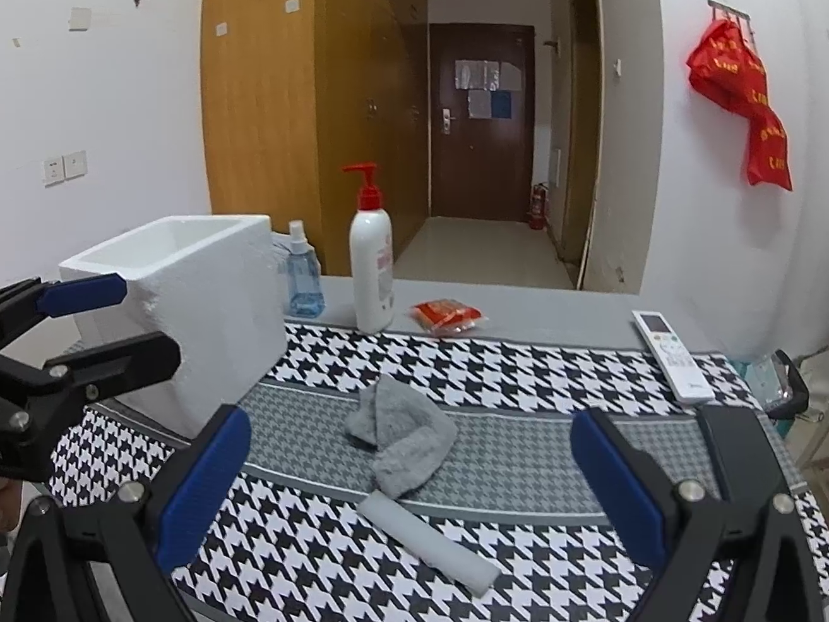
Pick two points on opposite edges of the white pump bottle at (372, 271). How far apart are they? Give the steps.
Physical size ≈ 20.0 cm
Edges: (365, 162), (377, 332)
Size in the image = √((377 - 365)² + (332 - 162)²) = 170 px
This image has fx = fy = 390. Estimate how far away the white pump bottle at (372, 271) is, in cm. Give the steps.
Depth = focal length × physical size / size in the image = 390 × 20.0 / 170 = 45.9 cm
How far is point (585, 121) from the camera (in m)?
2.31
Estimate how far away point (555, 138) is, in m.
3.09
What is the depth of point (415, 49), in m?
2.79
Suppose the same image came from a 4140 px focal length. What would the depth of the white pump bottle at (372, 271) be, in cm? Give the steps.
Depth = focal length × physical size / size in the image = 4140 × 20.0 / 170 = 487.1 cm
